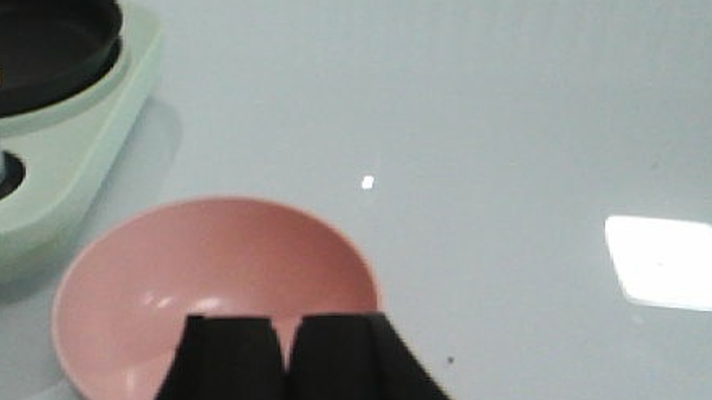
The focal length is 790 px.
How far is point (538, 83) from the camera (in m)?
0.61
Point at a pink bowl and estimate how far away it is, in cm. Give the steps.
Location: (214, 255)
Opposite edges: (58, 355), (336, 231)
Size in pixels = sqrt((336 - 58)**2 + (355 - 231)**2) = 304 px
Physical size ~ 14.1 cm
Depth = focal length * physical size / size in pixels = 790 * 14.1 / 304 = 36.6 cm
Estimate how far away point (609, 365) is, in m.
0.38
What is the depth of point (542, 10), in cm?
73.2
